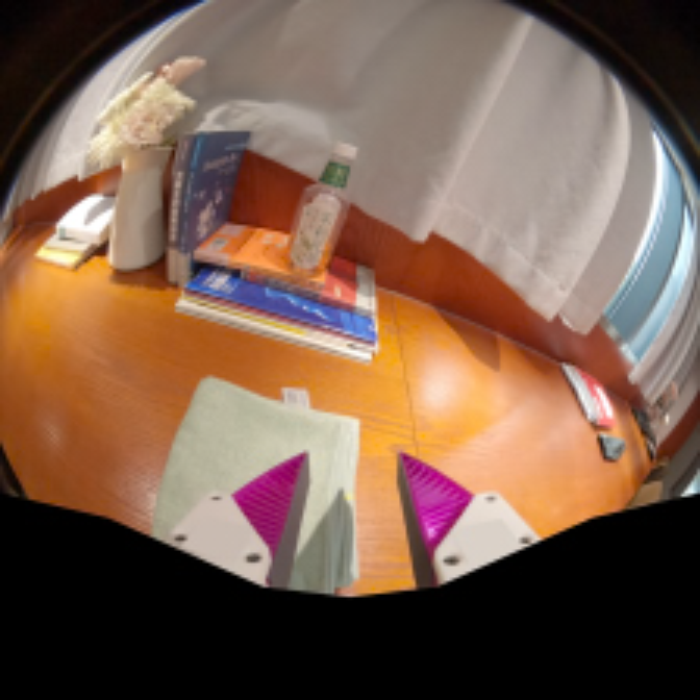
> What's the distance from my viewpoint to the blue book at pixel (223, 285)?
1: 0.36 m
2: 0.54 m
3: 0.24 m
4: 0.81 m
1: 0.36 m
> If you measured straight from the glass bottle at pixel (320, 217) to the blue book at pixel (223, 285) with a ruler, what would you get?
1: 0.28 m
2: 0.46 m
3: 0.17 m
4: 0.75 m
3: 0.17 m
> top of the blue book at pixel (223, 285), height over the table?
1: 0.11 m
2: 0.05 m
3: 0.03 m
3: 0.03 m
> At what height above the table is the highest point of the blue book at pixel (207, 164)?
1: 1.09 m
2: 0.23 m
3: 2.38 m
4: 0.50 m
2: 0.23 m
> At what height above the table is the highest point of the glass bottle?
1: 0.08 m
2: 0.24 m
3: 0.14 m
2: 0.24 m
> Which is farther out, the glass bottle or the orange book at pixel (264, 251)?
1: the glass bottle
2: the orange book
2: the orange book
